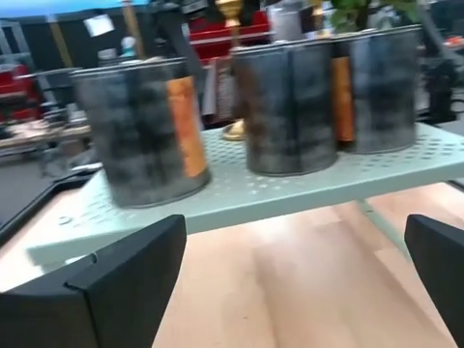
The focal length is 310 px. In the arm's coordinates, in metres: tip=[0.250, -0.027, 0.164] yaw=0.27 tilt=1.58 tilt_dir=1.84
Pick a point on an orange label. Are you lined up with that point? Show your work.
Orange label: at (181, 88)
Going straight down, the gripper lands: below the image
Offset right in the image: about -0.062 m
Offset up in the image: about 0.113 m
Image right, in the arm's axes = (cos(yaw), sin(yaw)) = (cos(0.27), sin(0.27)) = (0.964, 0.267)
Image up, in the arm's axes = (-sin(yaw), cos(yaw)) = (-0.267, 0.964)
Move = offset right * image right + offset up * image up = -0.062 * (0.964, 0.267) + 0.113 * (-0.267, 0.964) = (-0.090, 0.092) m
Target = tip + move = (0.250, -0.027) + (-0.090, 0.092) = (0.160, 0.065) m
Length of the move = sqrt((-0.090)^2 + 0.092^2) = 0.129 m
Lined up (within 0.02 m)? 0.129 >= 0.02, so no
